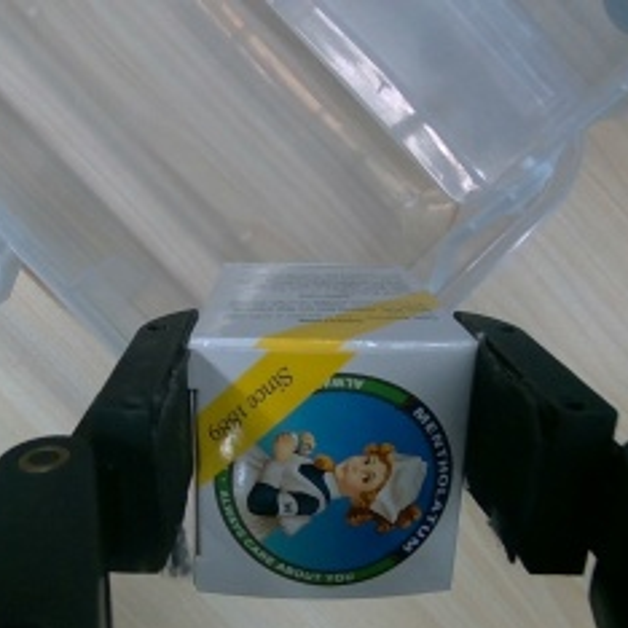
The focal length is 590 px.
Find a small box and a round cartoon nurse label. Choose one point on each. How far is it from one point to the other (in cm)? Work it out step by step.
Small box: at (334, 355), depth ≈ 8.7 cm
Round cartoon nurse label: at (334, 492), depth ≈ 9.1 cm
Difference in the image plane ≈ 2.2 cm
Depth difference = 9.1 - 8.7 = 0.4 cm
Straight-line distance = √(difference in the image plane² + depth difference²) = √(2.2² + 0.4²) = 2.2 cm
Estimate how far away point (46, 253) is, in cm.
21.0
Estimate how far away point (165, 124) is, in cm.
30.7
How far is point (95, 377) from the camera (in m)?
0.304
